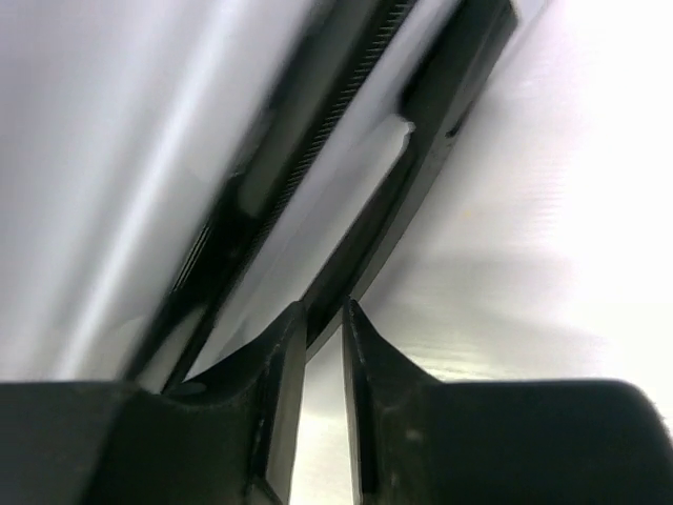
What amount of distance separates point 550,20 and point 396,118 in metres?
0.10

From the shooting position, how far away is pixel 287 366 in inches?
3.74

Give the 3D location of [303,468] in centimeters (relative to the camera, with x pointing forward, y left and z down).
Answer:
(24.9, 2.1, 12.9)

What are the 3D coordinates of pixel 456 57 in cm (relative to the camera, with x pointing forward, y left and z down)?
(13.1, -3.8, -6.3)

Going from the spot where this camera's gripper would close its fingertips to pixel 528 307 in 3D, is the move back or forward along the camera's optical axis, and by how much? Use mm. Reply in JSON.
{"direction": "forward", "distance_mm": 38}

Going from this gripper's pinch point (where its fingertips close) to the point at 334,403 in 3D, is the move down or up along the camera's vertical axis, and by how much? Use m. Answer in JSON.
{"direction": "down", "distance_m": 0.066}

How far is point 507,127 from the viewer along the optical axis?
0.19 meters

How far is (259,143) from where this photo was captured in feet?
0.37

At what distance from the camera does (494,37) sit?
0.13 m

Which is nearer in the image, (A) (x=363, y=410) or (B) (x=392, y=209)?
(A) (x=363, y=410)

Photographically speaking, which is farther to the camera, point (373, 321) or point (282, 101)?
point (373, 321)

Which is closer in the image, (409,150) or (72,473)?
(72,473)

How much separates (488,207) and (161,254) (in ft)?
0.48

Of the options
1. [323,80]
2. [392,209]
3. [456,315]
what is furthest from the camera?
[456,315]

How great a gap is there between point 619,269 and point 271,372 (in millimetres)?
156

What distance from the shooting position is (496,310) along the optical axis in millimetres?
194

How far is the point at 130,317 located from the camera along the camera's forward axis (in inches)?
4.53

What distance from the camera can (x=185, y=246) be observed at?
11.5 centimetres

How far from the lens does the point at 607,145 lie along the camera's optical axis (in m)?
0.17

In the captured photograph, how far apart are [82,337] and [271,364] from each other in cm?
5.9

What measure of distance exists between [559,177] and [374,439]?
0.17 meters

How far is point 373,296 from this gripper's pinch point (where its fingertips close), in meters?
0.08

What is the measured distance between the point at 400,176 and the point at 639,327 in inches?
4.61

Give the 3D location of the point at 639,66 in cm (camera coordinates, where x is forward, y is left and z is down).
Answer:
(16.6, -12.1, -7.6)

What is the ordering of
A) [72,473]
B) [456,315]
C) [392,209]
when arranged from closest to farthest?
[72,473] → [392,209] → [456,315]

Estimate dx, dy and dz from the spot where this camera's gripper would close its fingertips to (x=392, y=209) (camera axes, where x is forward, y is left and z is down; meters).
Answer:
(-0.005, -0.024, -0.035)

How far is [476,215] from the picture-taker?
0.20 meters
